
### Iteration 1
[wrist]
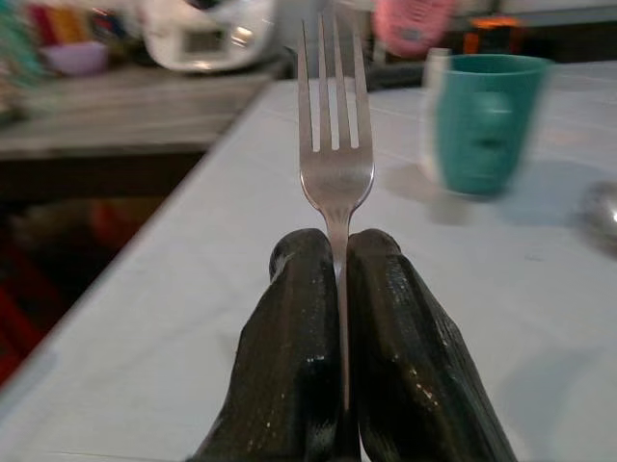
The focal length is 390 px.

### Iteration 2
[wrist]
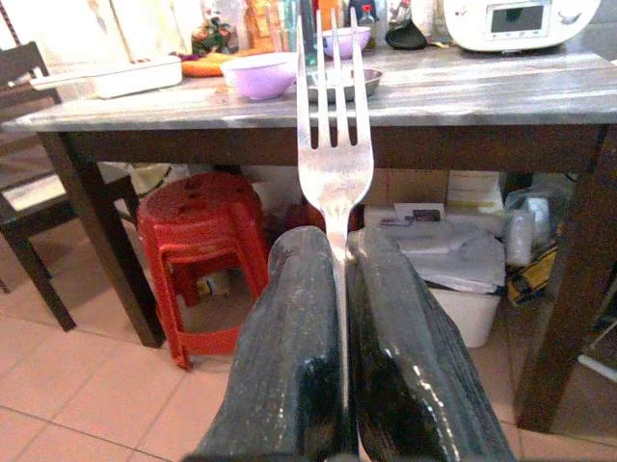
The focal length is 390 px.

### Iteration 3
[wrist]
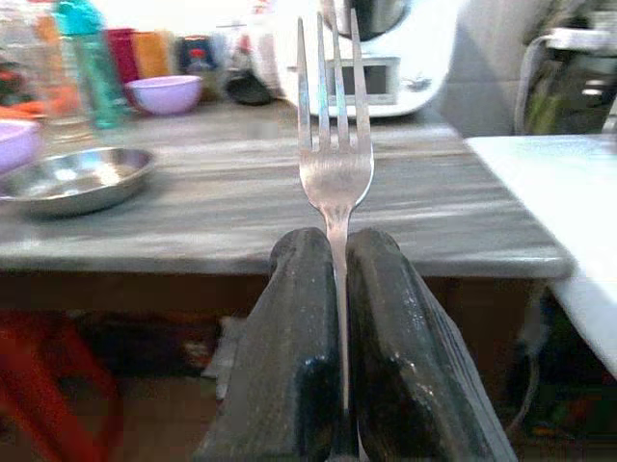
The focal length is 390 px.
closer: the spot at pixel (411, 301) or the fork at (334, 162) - The spot at pixel (411, 301).
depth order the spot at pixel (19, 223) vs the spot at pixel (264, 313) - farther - The spot at pixel (19, 223).
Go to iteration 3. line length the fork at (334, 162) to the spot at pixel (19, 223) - 392 millimeters.
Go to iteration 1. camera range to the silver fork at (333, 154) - 122 millimeters.
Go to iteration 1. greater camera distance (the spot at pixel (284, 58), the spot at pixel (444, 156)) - The spot at pixel (284, 58).
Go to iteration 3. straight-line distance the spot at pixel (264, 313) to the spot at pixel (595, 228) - 343 millimeters.
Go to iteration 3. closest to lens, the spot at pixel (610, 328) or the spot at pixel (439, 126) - The spot at pixel (610, 328).
